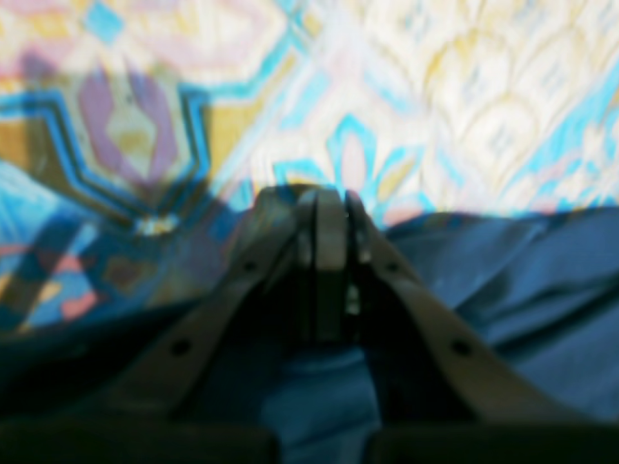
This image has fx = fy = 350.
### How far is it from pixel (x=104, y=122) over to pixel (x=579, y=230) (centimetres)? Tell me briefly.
Just about 17.8 centimetres.

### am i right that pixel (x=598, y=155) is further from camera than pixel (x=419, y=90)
Yes

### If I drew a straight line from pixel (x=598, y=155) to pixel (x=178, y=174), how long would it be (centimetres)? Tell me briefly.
roughly 16.3 centimetres

